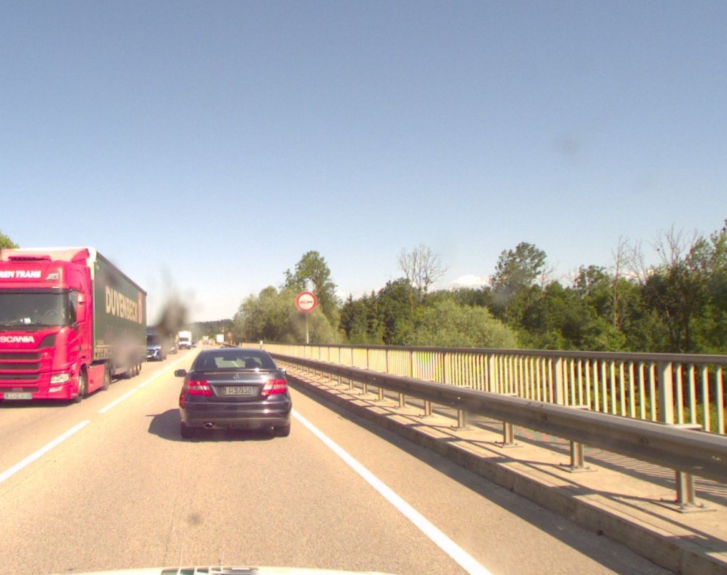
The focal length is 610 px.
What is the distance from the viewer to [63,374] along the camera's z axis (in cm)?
1281

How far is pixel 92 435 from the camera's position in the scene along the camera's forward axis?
878 cm

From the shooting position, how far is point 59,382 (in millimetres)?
12713

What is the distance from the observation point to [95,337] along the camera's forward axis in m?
15.6

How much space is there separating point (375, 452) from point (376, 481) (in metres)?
1.67

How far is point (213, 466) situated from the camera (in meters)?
6.91

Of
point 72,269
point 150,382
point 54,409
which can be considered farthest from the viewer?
point 150,382

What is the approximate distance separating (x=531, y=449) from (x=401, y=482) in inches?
71.3

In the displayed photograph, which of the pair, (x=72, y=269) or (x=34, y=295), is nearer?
(x=72, y=269)

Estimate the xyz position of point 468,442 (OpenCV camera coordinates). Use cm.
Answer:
(120, 189, 793)

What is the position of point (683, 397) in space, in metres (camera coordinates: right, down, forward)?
(3.01, 1.11, 6.98)

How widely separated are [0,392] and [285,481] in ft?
31.7

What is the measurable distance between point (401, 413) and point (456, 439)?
261 cm

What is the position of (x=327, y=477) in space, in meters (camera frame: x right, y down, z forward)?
(-0.41, 2.03, 6.56)

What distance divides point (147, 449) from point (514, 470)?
4604 mm

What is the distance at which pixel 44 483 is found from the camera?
18.7ft

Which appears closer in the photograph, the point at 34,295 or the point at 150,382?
the point at 34,295

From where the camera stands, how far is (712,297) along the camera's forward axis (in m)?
70.5

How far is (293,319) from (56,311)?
6575 centimetres

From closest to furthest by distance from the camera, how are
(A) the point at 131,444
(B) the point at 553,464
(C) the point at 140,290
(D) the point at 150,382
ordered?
(B) the point at 553,464 < (A) the point at 131,444 < (D) the point at 150,382 < (C) the point at 140,290

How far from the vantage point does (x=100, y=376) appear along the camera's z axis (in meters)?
16.1

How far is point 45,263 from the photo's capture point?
13361 millimetres
